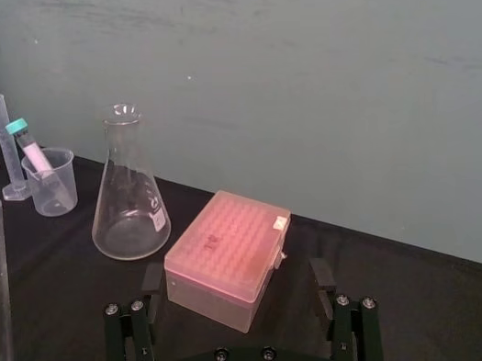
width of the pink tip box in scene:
8.7 centimetres
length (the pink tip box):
12.5 centimetres
